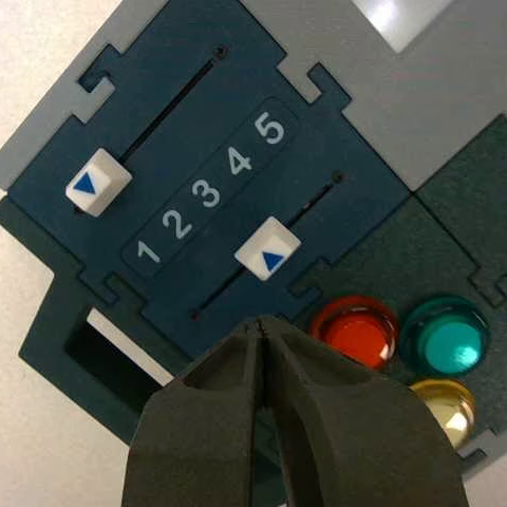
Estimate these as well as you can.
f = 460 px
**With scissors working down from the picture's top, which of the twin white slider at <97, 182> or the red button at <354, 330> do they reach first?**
the twin white slider

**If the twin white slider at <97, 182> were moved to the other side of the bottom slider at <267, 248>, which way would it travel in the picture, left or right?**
right

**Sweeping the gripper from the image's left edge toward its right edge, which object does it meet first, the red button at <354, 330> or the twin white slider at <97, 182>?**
the twin white slider

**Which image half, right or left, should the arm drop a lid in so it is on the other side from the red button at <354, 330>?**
left

